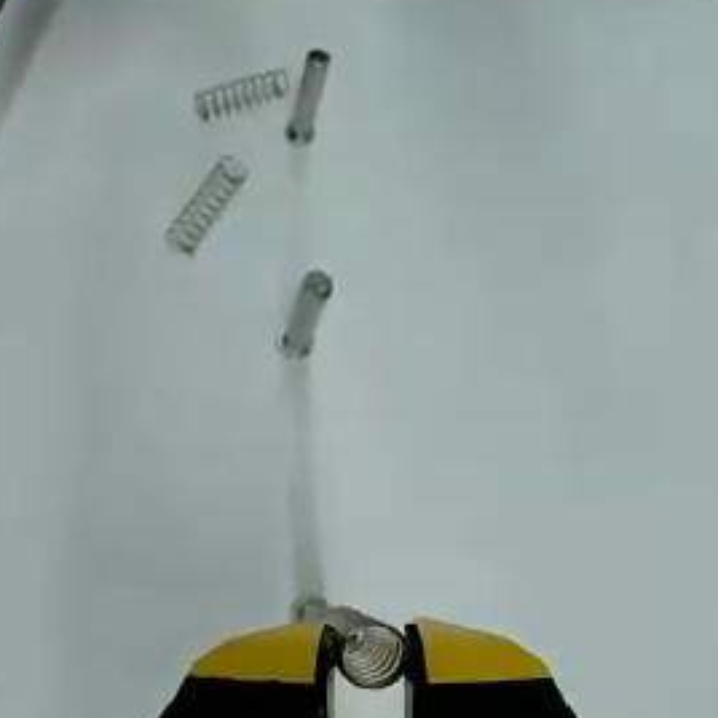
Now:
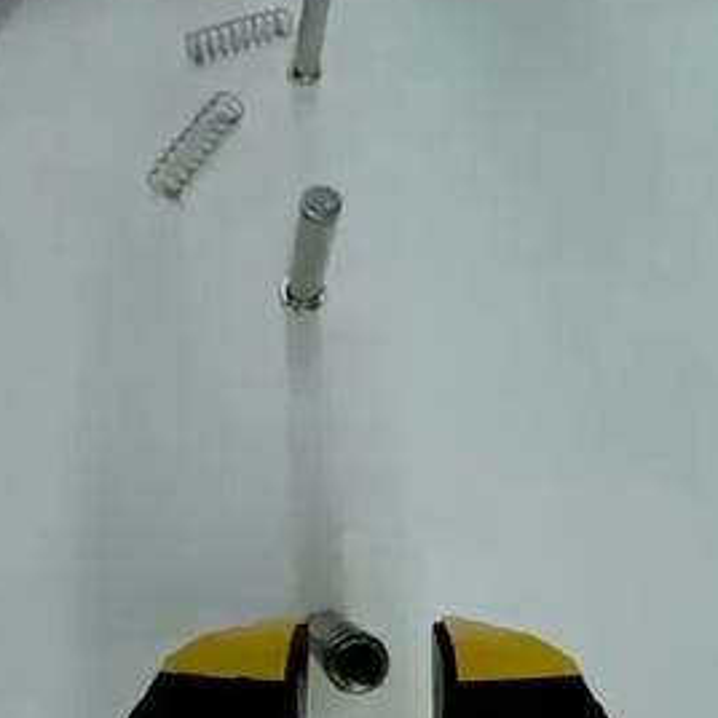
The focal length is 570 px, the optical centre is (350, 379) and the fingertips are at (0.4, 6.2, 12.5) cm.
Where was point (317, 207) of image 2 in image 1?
[314, 289]
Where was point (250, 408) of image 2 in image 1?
[252, 438]
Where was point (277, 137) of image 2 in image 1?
[276, 195]
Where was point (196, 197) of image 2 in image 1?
[204, 249]
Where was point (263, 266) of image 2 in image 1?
[260, 312]
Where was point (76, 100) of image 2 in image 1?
[96, 152]
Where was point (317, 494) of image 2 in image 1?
[308, 516]
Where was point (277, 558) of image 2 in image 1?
[274, 570]
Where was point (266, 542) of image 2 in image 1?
[263, 557]
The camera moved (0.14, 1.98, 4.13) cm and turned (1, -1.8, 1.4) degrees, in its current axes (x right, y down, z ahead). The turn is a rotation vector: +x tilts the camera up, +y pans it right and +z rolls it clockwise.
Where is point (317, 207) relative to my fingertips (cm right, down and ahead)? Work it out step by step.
Match in image 1: (314, 289)
Lens distortion: small
Corrected for the turn = (314, 289) rotated by (-1, 1.8, -1.4) degrees = (330, 300)
Shift in y = 300 - 207 = 93 px
Pixels from centre = 300 - 379 = -79 px
Depth = (focal length * move down - pixels from centre * move ahead) / shift = (570 * 1.98 - (-79) * 4.13) / 93 = (1128.6 - (-326.27)) / 93 = 1454.87 / 93 = 15.6 cm
Right of the camera ~ -0.9 cm
Down from the camera ~ -4.9 cm
From the fingertips = (right, down, depth) - fingertips = (-0.9, -4.9, 15.6) - (0.4, 6.2, 12.5) = (-1.3, -11.1, 3.1) cm
Would the fingertips close on that exact spot? no
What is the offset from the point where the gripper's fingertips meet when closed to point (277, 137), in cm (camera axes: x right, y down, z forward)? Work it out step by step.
Match in image 1: (276, 195)
Lens distortion: too large to triangulate
Estimated depth ~ 22.5 cm
Right of the camera ~ -3.1 cm
Down from the camera ~ -10.3 cm
From the fingertips = (right, down, depth) - fingertips = (-3.1, -10.3, 22.5) - (0.4, 6.2, 12.5) = (-3.5, -16.5, 10.0) cm
Would the fingertips close on that exact spot? no
